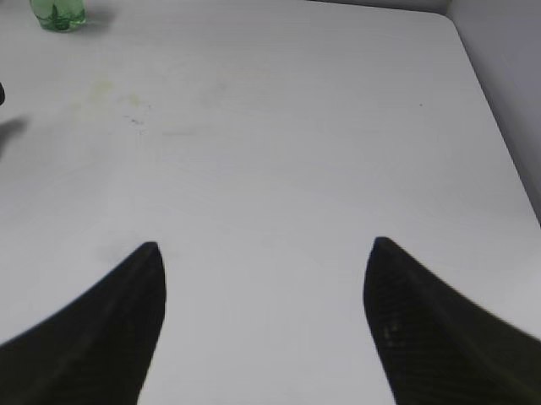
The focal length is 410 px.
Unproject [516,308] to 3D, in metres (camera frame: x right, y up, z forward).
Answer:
(0.200, -0.100, 0.343)

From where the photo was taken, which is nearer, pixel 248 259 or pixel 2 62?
pixel 248 259

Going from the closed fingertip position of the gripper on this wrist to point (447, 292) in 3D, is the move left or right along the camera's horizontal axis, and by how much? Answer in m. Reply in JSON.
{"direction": "right", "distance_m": 0.039}

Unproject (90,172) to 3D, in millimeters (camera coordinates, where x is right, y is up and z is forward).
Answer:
(-170, 14, 389)

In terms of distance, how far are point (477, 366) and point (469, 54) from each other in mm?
609

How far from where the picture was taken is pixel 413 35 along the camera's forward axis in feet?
1.90

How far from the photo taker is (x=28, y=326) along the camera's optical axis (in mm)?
300

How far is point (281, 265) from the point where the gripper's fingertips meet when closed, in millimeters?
231

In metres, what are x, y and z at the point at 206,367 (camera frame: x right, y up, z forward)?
(-0.046, -0.127, 0.294)

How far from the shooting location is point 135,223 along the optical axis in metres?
0.36

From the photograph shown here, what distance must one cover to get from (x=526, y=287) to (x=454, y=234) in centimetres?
7.0

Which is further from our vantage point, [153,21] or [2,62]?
[153,21]

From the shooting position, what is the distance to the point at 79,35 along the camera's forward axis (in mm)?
517

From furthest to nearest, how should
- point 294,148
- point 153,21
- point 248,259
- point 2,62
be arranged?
point 153,21 > point 2,62 > point 294,148 > point 248,259

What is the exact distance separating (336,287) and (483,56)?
0.40 m

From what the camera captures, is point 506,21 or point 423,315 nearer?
point 423,315

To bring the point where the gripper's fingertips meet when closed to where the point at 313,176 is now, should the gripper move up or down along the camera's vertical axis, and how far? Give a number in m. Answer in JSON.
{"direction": "up", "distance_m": 0.036}

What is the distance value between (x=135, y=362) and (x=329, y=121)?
0.39m

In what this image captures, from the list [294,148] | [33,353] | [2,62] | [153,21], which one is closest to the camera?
[33,353]

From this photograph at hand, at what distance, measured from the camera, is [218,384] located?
0.946 feet

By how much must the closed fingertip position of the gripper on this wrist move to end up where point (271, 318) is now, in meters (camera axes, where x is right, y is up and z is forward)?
(0.001, -0.076, 0.198)

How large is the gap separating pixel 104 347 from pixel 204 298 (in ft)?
0.83

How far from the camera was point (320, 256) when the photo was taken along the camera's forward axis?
0.36m

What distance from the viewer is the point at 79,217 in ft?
1.18

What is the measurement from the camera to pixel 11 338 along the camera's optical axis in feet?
0.97

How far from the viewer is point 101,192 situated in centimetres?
37.7

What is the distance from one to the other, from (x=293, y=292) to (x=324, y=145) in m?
0.17
